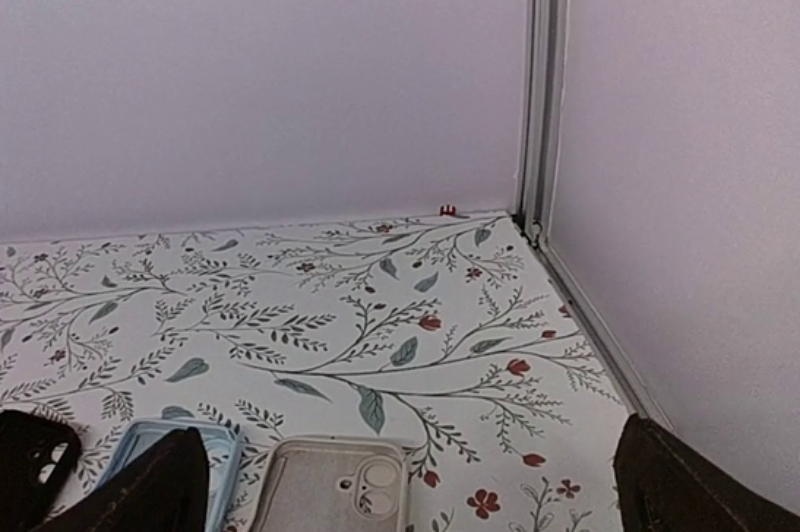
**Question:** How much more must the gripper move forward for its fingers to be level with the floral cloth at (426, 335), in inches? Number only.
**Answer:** 8.2

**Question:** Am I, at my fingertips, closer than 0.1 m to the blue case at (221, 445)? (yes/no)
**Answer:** no

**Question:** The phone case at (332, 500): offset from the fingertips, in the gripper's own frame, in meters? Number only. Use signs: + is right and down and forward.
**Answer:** (-0.037, 0.141, 0.074)

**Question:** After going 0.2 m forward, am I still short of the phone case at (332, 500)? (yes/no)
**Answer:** no

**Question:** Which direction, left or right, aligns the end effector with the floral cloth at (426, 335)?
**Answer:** right

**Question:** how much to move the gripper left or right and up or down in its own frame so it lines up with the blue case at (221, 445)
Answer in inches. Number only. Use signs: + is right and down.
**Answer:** (-4.1, 5.6)

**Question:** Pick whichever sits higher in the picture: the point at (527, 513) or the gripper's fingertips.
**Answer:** the gripper's fingertips

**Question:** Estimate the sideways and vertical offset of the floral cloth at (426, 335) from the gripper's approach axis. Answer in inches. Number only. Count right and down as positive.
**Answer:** (0.6, 5.5)

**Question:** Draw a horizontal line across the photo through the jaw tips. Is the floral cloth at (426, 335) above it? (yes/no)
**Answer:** yes

